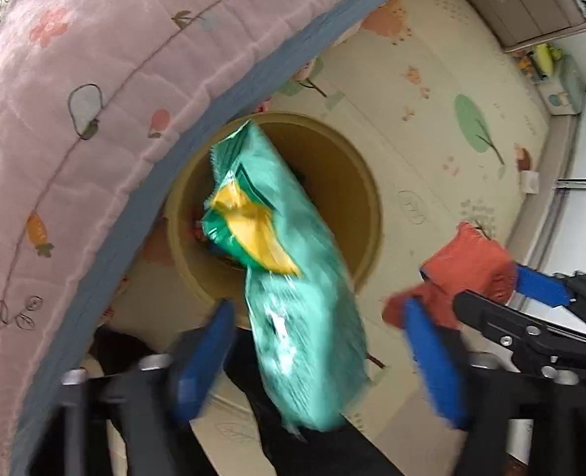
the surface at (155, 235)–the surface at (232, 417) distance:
49 centimetres
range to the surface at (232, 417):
68 centimetres
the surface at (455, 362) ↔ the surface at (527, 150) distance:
121 centimetres
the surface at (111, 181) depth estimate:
12 centimetres
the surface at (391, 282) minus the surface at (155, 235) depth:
17 centimetres
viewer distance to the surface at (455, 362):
7 centimetres
